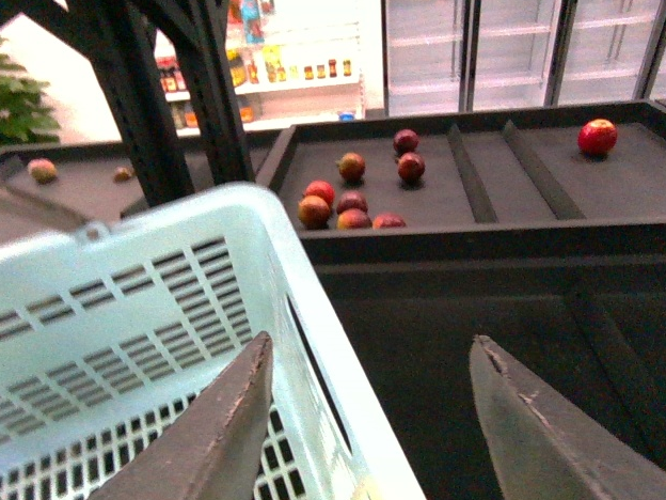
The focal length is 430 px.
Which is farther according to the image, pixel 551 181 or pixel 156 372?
pixel 551 181

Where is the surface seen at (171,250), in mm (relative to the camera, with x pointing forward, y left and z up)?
(310, 118, 0)

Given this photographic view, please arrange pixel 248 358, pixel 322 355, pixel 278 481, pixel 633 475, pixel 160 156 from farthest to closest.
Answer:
pixel 160 156 > pixel 278 481 > pixel 322 355 > pixel 248 358 > pixel 633 475

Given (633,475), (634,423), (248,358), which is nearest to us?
(633,475)

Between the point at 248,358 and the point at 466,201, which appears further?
the point at 466,201

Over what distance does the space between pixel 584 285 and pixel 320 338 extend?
0.698m

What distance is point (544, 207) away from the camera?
3.245ft

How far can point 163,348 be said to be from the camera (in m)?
0.362

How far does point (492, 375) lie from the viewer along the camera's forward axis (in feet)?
0.283

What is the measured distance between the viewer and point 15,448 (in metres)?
0.354

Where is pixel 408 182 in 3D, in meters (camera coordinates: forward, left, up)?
(1.148, -0.203, 0.183)

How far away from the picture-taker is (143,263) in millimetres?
306

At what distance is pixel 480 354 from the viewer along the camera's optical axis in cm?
9.3

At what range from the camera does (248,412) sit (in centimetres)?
8.0

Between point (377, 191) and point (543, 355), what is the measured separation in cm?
60.3

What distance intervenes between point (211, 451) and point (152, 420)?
1.233ft

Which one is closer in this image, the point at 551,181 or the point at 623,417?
the point at 623,417

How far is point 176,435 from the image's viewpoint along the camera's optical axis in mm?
65

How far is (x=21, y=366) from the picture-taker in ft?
1.029

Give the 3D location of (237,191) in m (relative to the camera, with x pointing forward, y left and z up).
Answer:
(0.315, 0.070, 0.043)

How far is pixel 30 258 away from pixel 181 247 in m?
0.093

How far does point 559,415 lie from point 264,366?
0.202 ft

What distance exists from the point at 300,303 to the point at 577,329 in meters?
0.637
